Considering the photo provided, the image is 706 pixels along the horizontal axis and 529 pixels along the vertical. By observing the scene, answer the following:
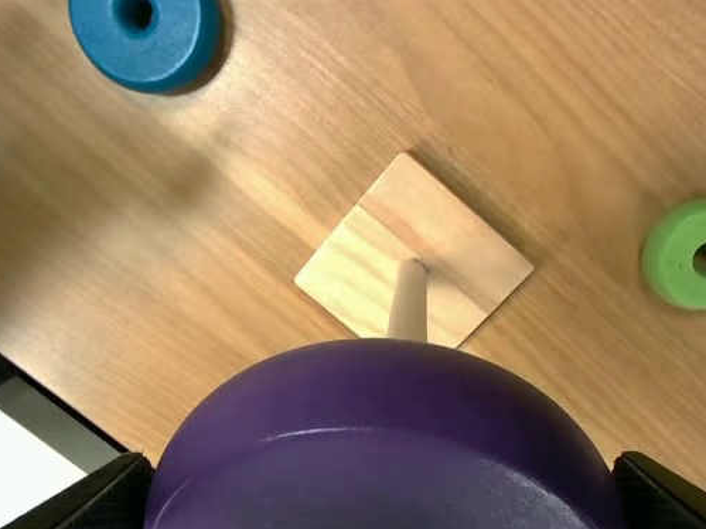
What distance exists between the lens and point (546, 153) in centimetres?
26.1

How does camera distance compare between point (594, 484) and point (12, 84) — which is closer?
point (594, 484)

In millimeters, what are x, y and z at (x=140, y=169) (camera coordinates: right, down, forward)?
(-109, -49, 289)

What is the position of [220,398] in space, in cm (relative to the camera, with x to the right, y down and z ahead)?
(-2.0, 2.0, 8.3)

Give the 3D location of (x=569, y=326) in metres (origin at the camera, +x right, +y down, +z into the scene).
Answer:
(0.114, 0.032, 0.282)

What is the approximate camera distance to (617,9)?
0.241 m

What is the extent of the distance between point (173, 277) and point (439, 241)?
146mm

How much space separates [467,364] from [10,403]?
1.208ft

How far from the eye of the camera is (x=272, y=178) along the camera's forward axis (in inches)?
11.10

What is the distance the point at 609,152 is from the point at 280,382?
0.234m

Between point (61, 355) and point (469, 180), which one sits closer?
point (469, 180)

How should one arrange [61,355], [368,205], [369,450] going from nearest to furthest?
1. [369,450]
2. [368,205]
3. [61,355]

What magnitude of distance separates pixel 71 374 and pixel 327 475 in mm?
305

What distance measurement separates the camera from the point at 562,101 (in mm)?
254

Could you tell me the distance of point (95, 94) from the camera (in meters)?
0.282

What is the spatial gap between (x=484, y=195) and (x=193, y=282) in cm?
16.1

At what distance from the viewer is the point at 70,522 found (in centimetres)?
7.1

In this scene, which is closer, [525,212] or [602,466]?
[602,466]

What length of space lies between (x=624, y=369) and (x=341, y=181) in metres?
0.180

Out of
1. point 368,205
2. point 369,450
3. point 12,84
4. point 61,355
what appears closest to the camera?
point 369,450

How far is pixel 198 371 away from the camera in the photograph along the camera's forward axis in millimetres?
316

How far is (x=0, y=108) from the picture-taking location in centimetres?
29.0

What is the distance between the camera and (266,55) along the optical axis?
26.7 cm
